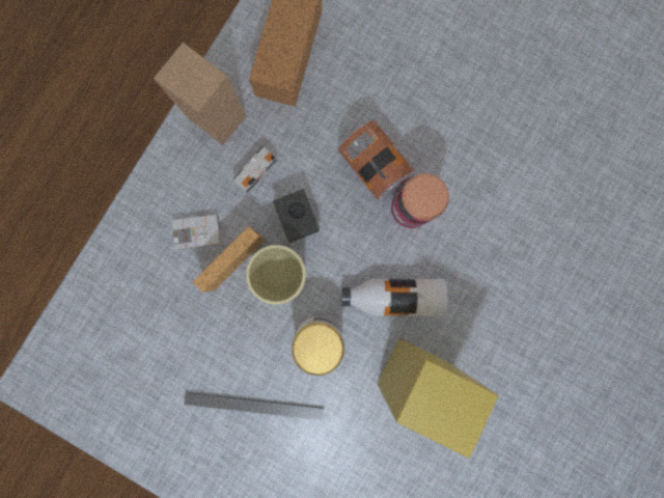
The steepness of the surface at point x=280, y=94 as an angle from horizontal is 90°.
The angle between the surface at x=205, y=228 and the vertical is 90°.
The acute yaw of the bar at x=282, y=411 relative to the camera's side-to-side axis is 7°.
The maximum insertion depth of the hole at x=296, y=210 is 14mm.
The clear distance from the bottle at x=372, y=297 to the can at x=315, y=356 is 28mm.
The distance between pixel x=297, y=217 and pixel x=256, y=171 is 97mm.
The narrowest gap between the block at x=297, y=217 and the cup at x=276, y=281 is 14mm.
